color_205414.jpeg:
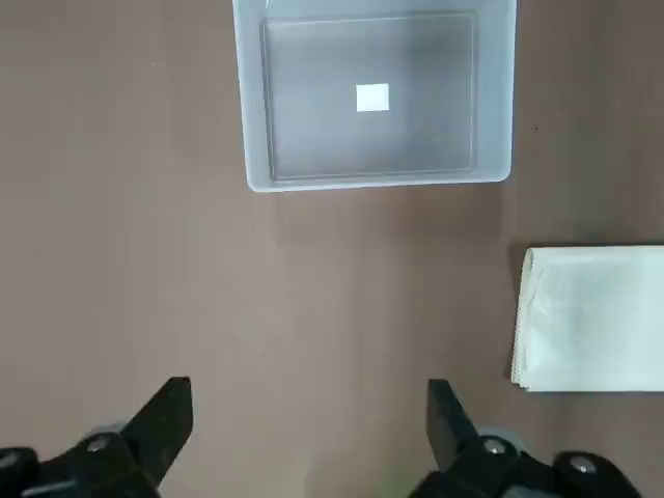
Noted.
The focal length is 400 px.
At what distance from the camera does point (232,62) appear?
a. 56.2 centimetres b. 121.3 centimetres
a
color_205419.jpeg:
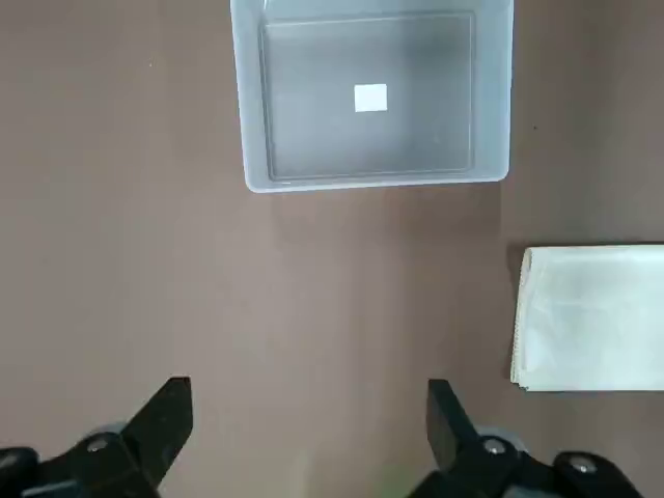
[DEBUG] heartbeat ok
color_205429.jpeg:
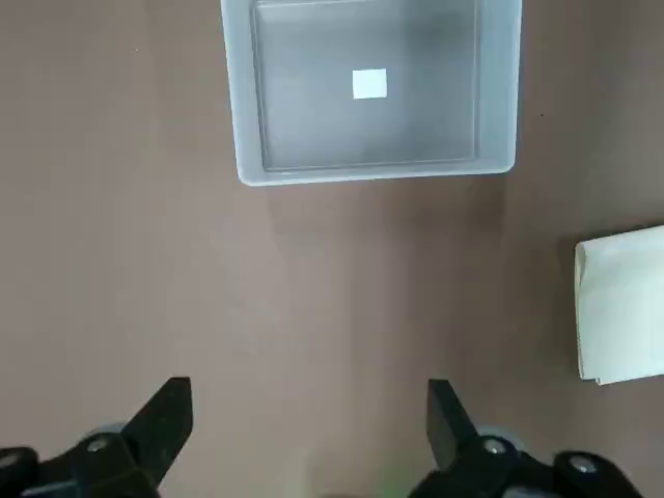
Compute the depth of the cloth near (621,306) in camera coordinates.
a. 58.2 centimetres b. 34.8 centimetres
a
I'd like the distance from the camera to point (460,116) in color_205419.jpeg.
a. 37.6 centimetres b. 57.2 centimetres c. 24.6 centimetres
b
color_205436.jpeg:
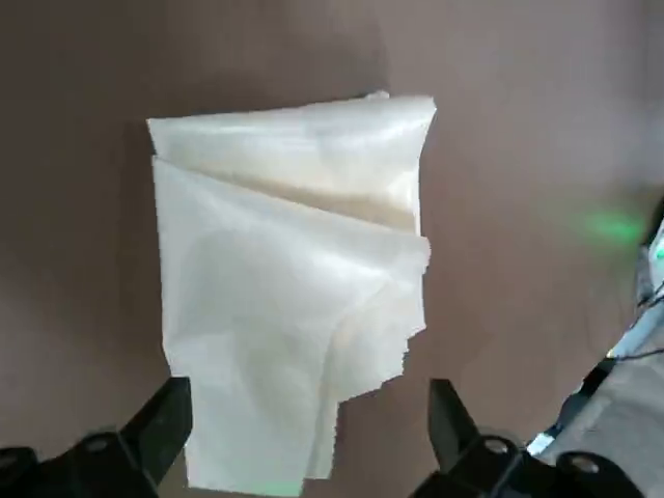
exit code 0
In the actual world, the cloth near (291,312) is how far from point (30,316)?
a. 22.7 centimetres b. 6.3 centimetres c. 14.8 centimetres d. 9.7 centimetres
c
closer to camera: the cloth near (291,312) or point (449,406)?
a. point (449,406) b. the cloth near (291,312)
a
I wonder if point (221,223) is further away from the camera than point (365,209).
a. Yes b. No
b
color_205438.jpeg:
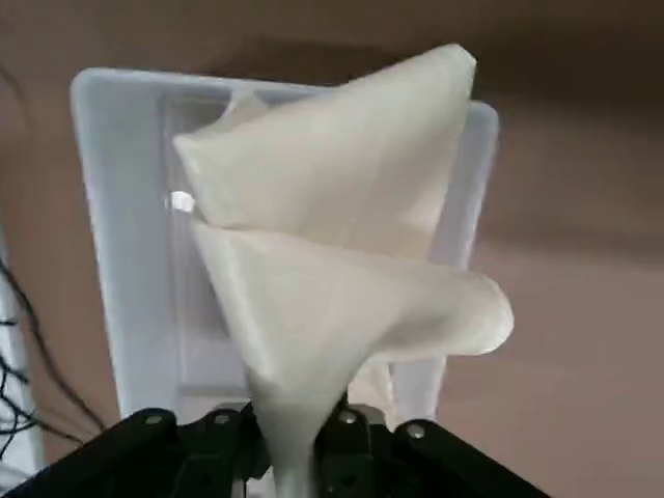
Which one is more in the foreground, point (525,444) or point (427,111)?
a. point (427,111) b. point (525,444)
a
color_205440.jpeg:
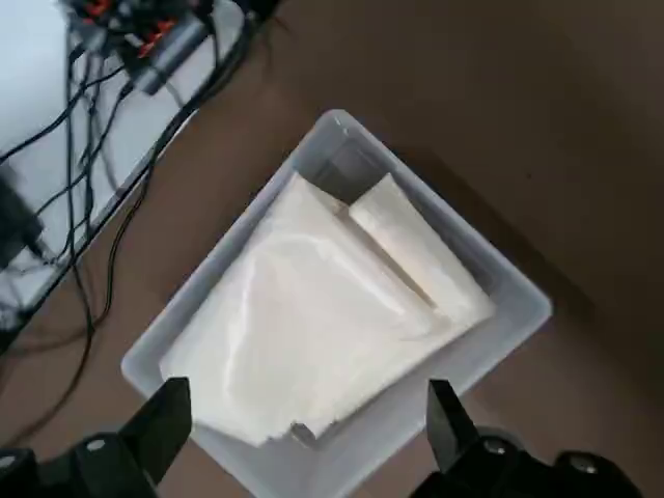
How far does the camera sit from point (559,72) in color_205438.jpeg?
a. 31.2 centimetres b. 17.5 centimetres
a
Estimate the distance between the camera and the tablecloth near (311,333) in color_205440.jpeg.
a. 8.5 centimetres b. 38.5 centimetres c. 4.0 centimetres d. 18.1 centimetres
b
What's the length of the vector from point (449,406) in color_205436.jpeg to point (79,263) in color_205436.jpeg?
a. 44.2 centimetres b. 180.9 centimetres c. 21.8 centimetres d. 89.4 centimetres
c
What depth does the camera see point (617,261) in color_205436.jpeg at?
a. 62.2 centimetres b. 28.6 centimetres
a
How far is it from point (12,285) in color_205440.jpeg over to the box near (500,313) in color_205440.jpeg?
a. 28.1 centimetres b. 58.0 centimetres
b
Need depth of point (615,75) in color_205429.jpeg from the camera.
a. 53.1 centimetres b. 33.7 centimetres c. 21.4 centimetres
a
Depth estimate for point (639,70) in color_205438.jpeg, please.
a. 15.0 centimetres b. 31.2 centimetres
b
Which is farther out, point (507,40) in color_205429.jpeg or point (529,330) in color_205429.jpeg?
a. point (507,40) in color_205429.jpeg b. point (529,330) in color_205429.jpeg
b
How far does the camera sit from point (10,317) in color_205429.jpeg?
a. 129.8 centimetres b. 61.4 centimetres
b
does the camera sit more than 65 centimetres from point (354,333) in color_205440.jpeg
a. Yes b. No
b
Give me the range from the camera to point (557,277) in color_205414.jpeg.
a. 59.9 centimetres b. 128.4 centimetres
a
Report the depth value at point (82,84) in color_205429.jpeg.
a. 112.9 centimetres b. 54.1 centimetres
b
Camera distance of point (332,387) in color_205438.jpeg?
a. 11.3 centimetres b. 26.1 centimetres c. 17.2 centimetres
a
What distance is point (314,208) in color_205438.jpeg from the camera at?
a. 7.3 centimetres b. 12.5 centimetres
b
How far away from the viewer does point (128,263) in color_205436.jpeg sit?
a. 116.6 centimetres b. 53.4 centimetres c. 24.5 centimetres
c
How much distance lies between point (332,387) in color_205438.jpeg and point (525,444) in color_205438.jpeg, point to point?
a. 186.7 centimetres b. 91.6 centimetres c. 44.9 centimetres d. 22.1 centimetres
c
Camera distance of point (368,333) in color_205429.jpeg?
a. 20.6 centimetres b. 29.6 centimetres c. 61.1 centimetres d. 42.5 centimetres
c
